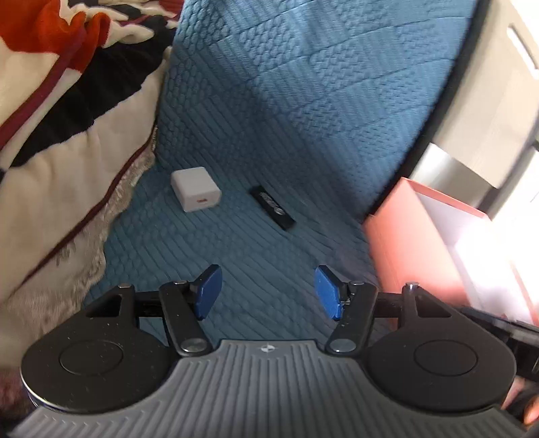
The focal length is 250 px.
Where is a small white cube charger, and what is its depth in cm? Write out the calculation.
Pixel: (196, 189)
Opposite edges: (174, 193), (215, 183)
Apparent span = √((215 - 174)² + (193 - 183)²) = 42 px
Actual span ≈ 5.0 cm
Depth = focal length · actual span / apparent span = 250 · 5.0 / 42 = 29.8 cm
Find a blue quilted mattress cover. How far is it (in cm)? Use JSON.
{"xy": [270, 134], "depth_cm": 31.6}
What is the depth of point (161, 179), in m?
0.298
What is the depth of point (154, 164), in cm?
30.5
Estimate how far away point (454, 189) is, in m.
0.572
